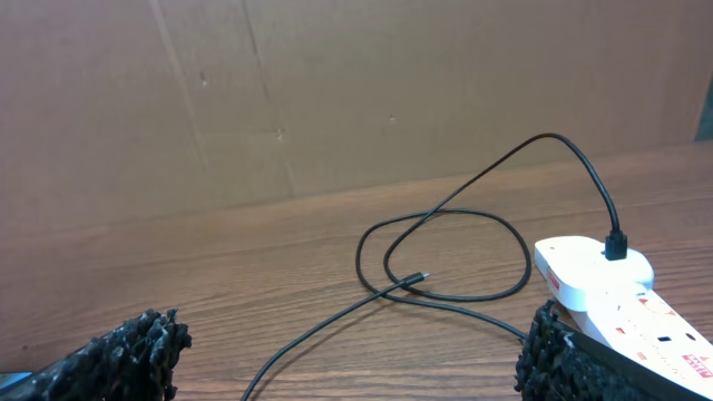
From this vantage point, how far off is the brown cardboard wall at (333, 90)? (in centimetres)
57.1cm
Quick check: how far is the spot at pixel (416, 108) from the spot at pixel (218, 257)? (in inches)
14.7in
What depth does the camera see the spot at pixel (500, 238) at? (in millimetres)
425mm
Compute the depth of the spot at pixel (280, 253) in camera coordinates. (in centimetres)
48.9cm
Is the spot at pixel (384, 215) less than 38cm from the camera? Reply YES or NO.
NO
